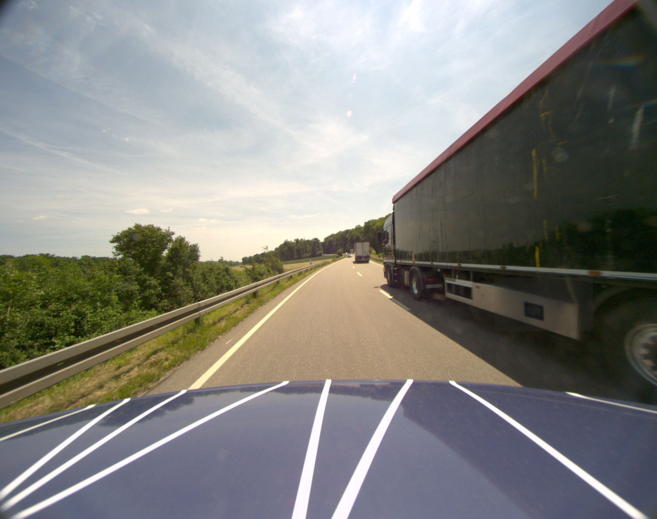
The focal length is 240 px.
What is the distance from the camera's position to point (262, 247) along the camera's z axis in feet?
91.2

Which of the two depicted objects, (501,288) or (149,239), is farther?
(149,239)

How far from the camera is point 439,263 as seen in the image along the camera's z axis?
617 cm

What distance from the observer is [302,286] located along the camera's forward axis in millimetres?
13932

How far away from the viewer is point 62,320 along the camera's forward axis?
694 cm

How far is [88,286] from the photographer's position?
8.74 metres

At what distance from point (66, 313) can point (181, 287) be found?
454 cm

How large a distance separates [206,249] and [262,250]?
40.3ft

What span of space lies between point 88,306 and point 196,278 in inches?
264

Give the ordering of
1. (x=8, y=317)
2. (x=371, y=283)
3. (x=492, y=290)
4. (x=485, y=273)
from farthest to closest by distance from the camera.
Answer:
(x=371, y=283), (x=8, y=317), (x=492, y=290), (x=485, y=273)

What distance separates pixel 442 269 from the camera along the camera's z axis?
6056 millimetres

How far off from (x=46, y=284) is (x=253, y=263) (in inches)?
650

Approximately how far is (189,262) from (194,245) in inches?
38.9

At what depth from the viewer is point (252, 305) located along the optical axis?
824 centimetres

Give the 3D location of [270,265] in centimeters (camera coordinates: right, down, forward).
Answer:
(-621, 68, 2602)

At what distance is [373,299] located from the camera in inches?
358

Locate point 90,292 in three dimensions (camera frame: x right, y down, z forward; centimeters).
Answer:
(-753, 105, 764)

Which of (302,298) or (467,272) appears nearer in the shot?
(467,272)

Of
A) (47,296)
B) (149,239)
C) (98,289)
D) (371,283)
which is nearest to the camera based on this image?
(47,296)

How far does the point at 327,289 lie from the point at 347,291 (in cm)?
131

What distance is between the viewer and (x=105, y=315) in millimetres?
7270

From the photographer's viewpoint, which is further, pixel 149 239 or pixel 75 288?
pixel 149 239

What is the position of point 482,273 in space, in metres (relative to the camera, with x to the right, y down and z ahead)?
(2.88, 0.27, 4.49)
